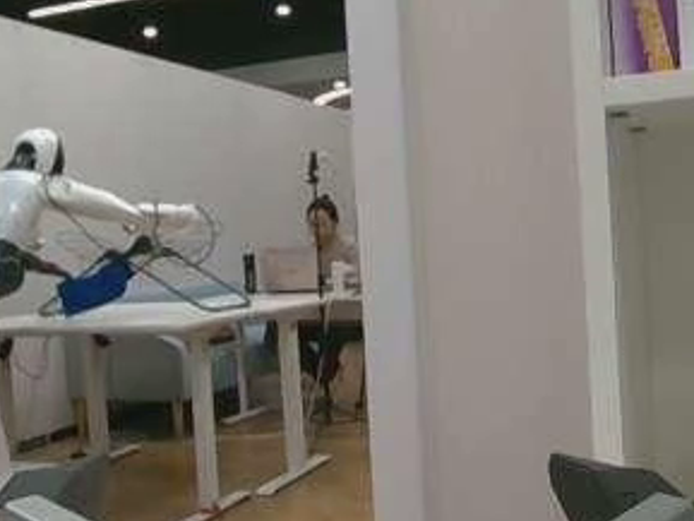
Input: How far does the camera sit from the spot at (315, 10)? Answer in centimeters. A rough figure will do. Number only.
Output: 687
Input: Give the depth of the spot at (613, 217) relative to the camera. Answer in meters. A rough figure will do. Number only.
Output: 0.62
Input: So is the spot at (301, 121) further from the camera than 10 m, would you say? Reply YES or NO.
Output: NO
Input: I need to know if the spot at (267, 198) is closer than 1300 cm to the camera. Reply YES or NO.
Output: YES
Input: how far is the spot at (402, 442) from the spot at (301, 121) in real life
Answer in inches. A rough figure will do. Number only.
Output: 230
